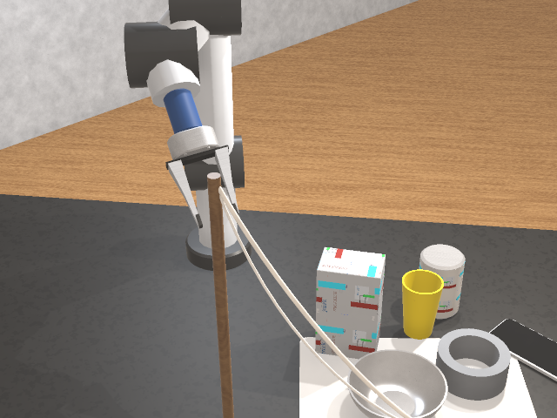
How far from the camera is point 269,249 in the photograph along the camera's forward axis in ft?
5.040

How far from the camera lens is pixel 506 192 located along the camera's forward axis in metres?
3.029

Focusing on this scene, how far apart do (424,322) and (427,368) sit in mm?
106

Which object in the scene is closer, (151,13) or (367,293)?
(367,293)

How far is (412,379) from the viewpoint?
1.202 meters

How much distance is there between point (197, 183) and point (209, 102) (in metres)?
0.175

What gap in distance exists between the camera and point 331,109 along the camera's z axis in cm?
371.3

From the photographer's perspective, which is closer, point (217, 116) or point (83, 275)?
point (217, 116)

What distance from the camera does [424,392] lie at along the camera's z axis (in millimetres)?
1183

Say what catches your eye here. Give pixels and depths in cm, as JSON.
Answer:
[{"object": "bowl", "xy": [399, 384], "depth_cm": 120.5}, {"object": "can", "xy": [449, 273], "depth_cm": 129.5}]

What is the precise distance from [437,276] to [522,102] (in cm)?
270.8

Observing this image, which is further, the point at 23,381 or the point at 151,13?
the point at 151,13

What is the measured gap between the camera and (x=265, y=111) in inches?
145.82

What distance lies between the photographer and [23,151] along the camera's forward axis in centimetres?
336.8

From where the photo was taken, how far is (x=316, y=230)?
159.3cm

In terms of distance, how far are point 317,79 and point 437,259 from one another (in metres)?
2.819

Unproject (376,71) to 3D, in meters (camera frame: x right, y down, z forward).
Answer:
(0.512, -0.717, 4.113)

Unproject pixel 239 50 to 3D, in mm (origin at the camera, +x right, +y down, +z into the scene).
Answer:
(-206, -846, 4189)
